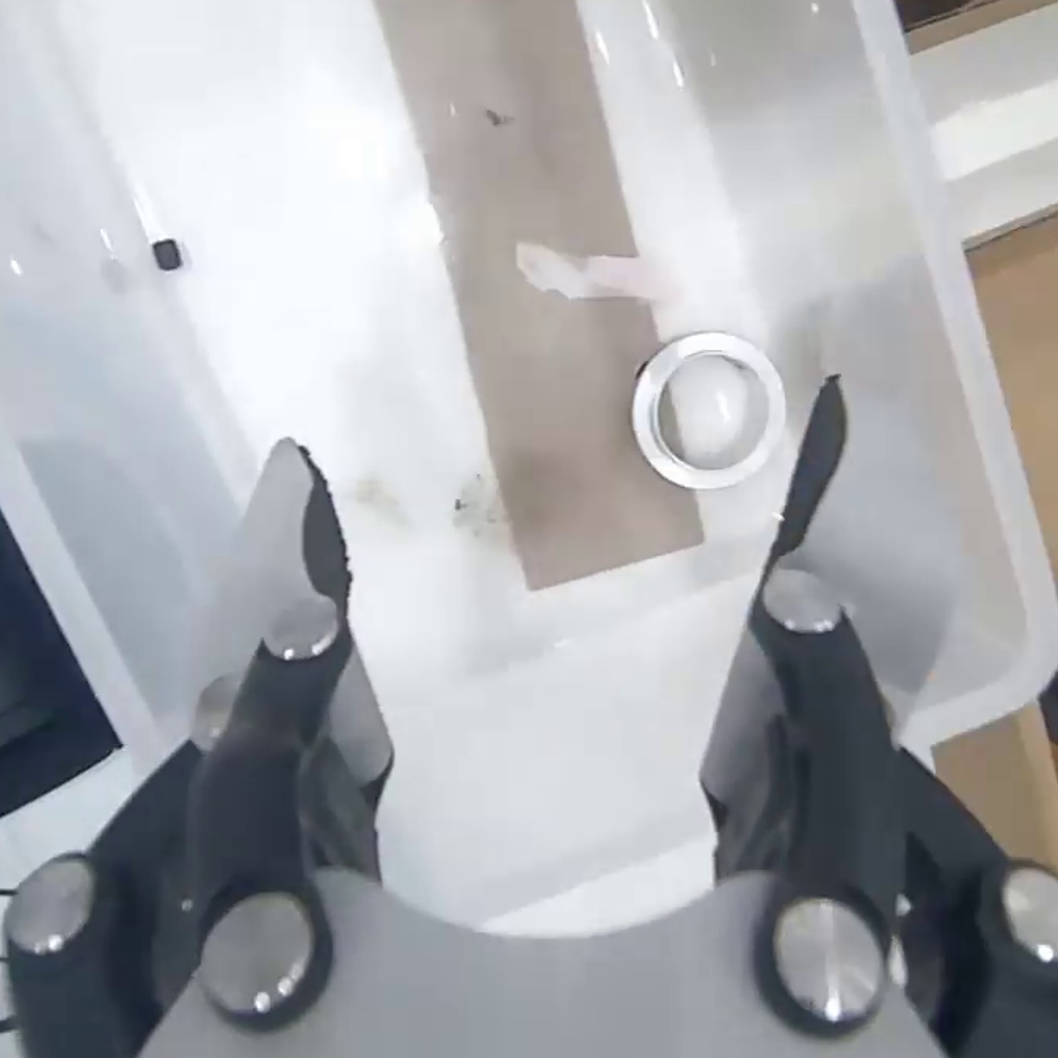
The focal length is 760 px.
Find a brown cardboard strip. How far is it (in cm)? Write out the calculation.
Location: (512, 170)
Edge pixels: (441, 252), (627, 206)
Apparent size = √((627 - 441)² + (252 - 206)²) = 192 px
Real size ≈ 6.0 cm
Distance = focal length · real size / apparent size = 760 · 6.0 / 192 = 23.8 cm
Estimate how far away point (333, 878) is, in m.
0.063
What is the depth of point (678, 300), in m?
0.242
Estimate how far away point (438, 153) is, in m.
0.228
